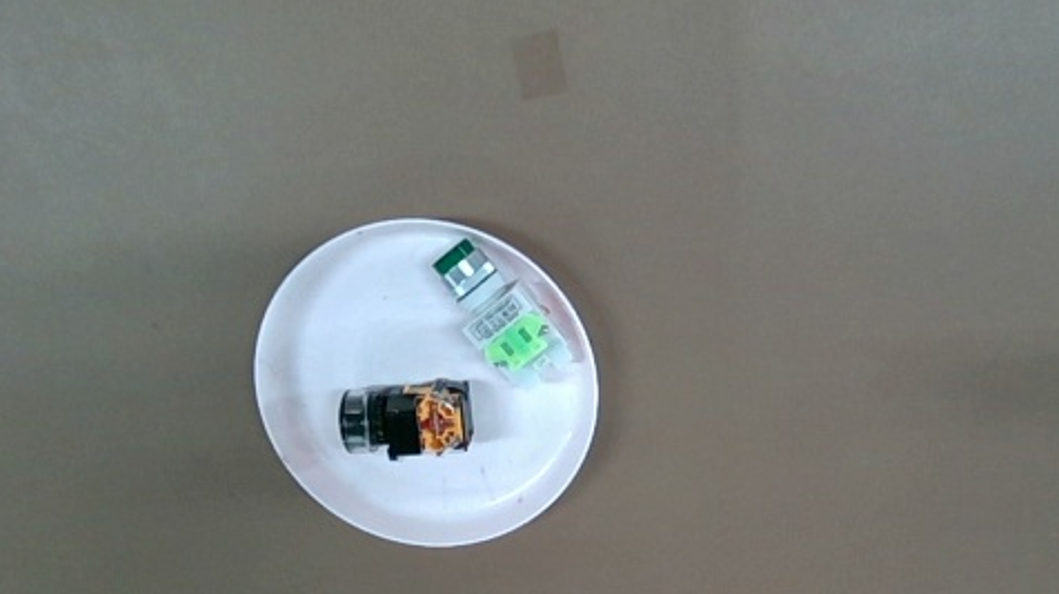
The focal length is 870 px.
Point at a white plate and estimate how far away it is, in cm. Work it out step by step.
Location: (361, 317)
Endpoints: (304, 260), (548, 504)
Apparent size = √((548 − 304)² + (504 − 260)²) = 345 px
True size ≈ 18.6 cm
Depth = focal length × true size / apparent size = 870 × 18.6 / 345 = 46.9 cm
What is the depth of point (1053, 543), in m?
0.517
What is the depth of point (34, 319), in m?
0.472
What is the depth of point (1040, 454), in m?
0.498
